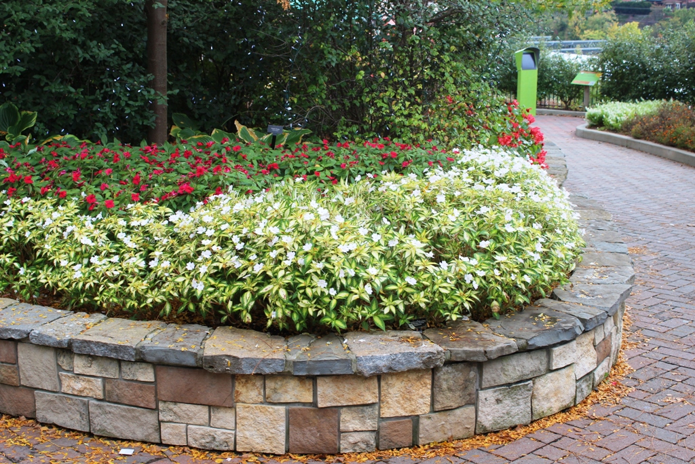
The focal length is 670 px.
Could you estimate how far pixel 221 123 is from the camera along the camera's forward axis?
6.99 meters

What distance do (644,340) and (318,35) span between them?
3771 mm

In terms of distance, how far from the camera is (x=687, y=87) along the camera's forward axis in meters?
15.0

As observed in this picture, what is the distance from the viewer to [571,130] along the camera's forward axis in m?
14.7

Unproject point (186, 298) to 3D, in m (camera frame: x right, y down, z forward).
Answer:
(-0.77, 0.32, 3.18)

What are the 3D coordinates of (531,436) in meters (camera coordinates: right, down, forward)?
(0.83, 0.92, 3.01)

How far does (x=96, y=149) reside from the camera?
488 cm

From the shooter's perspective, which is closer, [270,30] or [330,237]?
[330,237]

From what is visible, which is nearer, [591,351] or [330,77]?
[591,351]

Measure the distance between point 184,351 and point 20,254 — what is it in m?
1.55

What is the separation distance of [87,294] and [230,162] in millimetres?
1488

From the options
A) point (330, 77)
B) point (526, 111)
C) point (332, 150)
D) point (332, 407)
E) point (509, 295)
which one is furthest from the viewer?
point (526, 111)

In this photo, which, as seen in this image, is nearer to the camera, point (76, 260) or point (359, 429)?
point (359, 429)

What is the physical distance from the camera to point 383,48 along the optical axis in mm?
5996

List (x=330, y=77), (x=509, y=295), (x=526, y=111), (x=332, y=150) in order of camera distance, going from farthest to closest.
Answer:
(x=526, y=111), (x=330, y=77), (x=332, y=150), (x=509, y=295)

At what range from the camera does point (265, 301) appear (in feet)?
10.4

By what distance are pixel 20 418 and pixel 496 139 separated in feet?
15.0

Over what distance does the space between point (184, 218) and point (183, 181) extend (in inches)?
24.7

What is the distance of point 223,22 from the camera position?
21.9 feet

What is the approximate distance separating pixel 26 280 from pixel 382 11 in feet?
12.8

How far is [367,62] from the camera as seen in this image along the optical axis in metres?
6.15

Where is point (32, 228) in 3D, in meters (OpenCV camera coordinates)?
(-1.77, -0.02, 3.74)

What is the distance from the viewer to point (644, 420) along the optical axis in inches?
122
